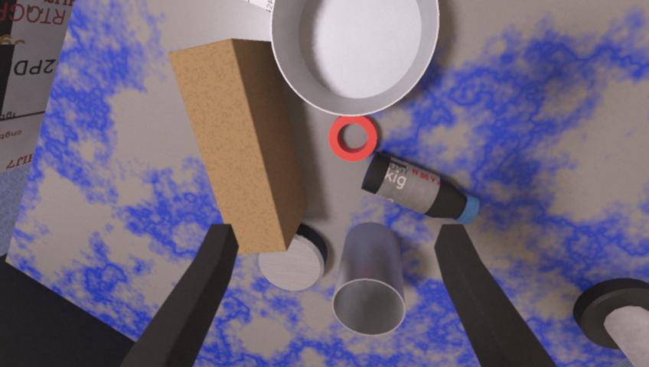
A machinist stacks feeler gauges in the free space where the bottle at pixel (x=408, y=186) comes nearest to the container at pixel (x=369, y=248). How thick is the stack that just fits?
4.3 centimetres
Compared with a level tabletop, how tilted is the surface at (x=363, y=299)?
90°
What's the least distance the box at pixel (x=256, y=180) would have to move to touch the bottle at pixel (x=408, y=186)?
7.0 centimetres
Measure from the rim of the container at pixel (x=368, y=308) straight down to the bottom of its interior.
10.3 centimetres
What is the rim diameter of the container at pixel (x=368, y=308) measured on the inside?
6.6 centimetres
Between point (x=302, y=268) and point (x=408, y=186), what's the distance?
16.3 centimetres
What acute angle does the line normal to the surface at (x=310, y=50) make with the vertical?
0°
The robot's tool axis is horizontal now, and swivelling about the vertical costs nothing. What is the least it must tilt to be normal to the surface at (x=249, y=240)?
90°
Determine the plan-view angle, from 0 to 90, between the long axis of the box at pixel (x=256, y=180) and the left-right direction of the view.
80°
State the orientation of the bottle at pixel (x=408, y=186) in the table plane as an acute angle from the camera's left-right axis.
20°
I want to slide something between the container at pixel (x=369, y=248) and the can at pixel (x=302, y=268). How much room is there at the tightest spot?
2.2 centimetres
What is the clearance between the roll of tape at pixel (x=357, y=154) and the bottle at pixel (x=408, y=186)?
0.4 centimetres
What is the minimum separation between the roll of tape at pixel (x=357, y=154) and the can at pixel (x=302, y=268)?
10.4 centimetres
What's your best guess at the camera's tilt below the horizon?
66°
